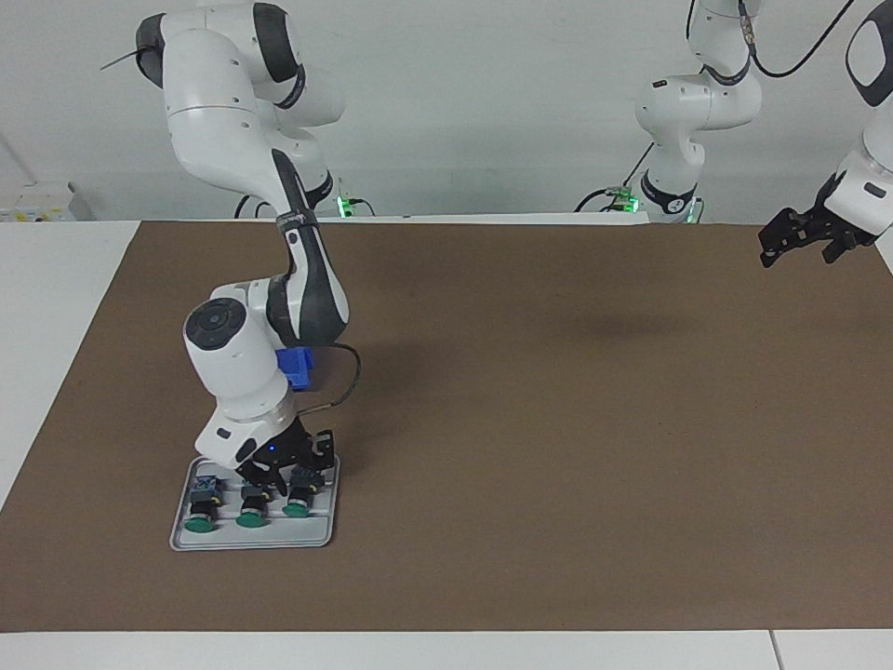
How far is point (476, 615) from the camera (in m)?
0.792
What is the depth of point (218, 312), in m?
0.647
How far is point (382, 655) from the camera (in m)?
0.766
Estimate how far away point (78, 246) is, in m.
1.178
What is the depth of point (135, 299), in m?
1.104
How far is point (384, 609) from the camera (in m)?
0.797
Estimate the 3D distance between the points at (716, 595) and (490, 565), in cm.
32.3
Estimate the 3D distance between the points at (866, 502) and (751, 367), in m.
0.274
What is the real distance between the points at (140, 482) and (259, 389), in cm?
38.7
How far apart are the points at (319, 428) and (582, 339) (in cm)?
49.7
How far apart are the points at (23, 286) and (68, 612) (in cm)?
66.8
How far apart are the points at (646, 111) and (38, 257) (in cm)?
125.6
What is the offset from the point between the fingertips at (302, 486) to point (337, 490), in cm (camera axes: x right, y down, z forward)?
5.1, 0.9, 0.8
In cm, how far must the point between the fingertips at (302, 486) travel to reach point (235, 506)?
10.2
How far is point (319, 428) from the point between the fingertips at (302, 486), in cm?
10.6
